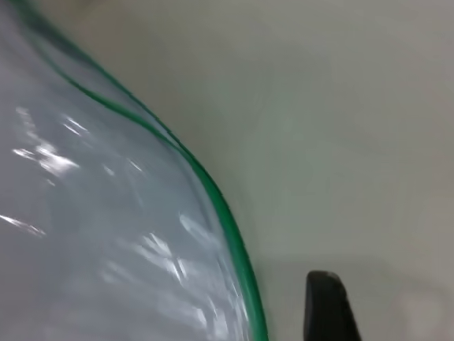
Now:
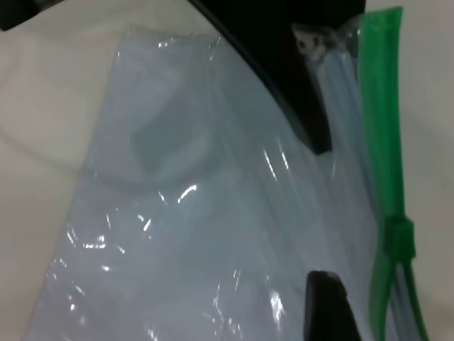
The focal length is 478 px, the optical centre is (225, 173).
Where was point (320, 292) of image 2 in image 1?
on the gripper
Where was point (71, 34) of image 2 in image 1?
out of view
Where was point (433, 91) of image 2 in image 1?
out of view
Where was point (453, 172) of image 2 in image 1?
[246, 32]
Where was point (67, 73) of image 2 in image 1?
out of view
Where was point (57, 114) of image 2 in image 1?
out of view
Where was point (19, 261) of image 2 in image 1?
out of view
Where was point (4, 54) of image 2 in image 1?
out of view
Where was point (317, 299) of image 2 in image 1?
on the gripper
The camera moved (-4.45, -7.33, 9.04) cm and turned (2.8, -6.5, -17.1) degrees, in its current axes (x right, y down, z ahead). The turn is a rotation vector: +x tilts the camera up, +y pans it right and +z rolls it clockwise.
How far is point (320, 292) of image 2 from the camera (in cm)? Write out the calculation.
Same point in image 1: it moves with the camera, so can't triangulate
Estimated depth ≈ 11.0 cm
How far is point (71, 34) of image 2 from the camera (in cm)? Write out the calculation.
Same point in image 1: out of view, so can't triangulate
Estimated depth ≈ 31.4 cm
